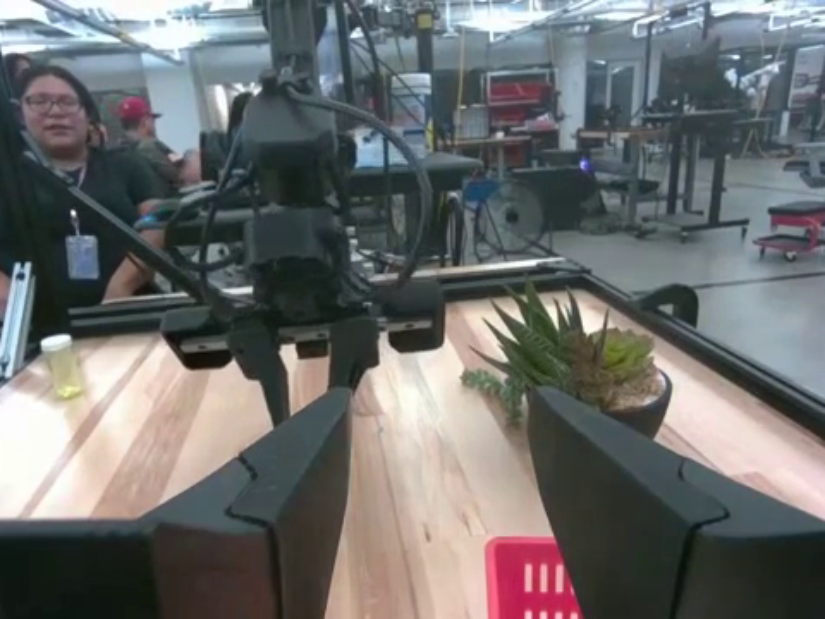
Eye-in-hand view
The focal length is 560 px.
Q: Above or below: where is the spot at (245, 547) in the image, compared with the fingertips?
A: Below.
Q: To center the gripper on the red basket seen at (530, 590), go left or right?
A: Right.
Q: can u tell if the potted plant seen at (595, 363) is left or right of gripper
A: Right.
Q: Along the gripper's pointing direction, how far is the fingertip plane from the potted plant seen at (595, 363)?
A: About 24.8 cm.
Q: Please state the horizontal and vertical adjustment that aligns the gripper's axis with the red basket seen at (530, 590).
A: 5.5 cm to the right / 15.6 cm down.
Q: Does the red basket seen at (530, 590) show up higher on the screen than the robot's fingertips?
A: No.
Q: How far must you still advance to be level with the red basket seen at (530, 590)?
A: About 10.2 cm.
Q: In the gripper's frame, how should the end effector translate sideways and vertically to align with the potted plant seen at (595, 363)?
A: 13.0 cm to the right / 10.9 cm down.
